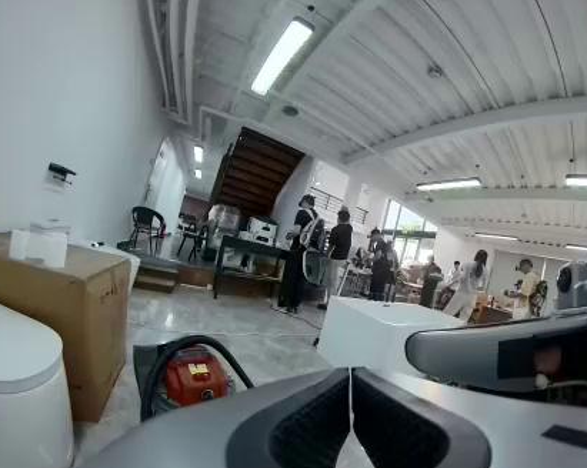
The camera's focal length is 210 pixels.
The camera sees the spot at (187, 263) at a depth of 3.36 m.
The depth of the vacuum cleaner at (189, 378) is 0.62 m.
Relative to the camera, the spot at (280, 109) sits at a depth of 2.94 m.
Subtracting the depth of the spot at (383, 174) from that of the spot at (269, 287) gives -0.64 m.
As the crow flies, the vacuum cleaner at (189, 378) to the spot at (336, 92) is 3.03 m.
